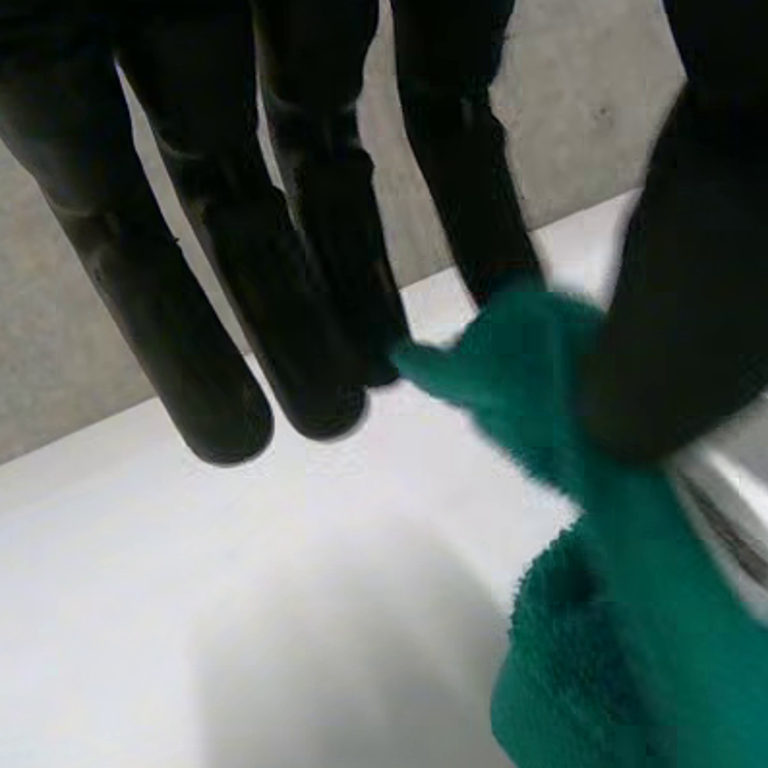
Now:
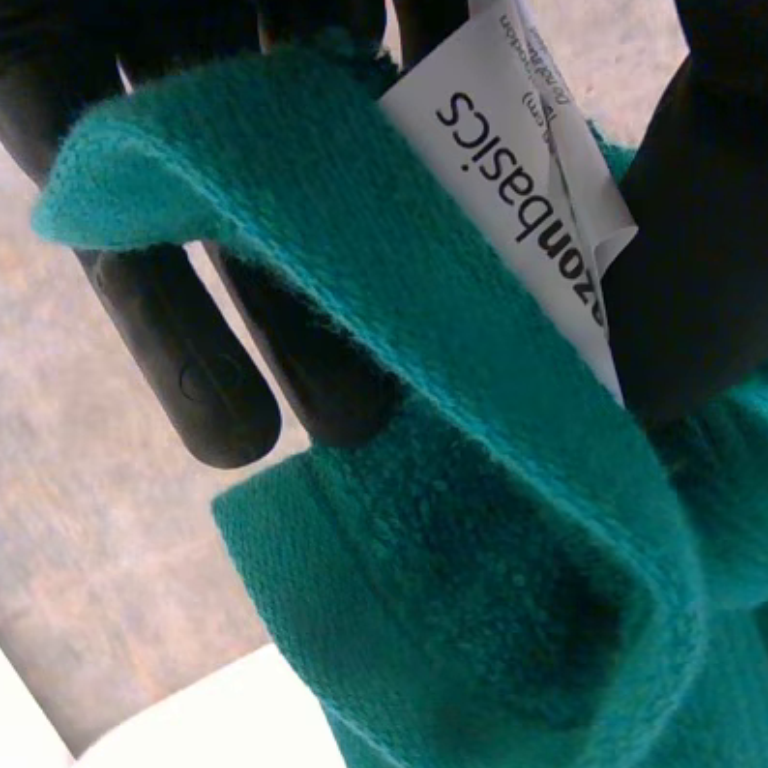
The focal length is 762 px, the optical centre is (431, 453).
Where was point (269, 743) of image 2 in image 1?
[37, 524]
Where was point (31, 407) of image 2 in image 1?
out of view
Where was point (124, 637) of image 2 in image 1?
out of view
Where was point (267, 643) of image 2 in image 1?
[57, 439]
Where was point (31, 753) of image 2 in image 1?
out of view
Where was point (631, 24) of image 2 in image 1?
out of view
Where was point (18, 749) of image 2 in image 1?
out of view
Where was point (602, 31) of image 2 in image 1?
out of view
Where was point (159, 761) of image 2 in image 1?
out of view
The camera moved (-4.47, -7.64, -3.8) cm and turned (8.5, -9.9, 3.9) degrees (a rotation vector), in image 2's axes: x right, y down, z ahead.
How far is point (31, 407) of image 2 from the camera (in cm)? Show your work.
In image 1: out of view, so can't triangulate
Depth ≈ 65.8 cm
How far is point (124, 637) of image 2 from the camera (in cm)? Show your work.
In image 1: out of view, so can't triangulate
Depth ≈ 70.1 cm
